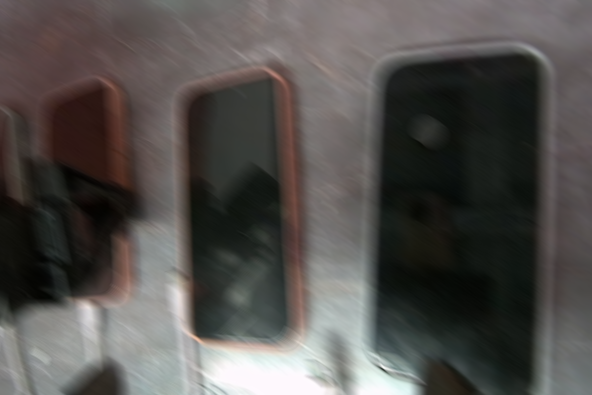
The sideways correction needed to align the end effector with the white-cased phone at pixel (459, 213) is nine centimetres right.
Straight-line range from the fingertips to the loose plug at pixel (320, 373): nine centimetres.
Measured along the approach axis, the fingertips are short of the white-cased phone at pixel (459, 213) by eight centimetres.
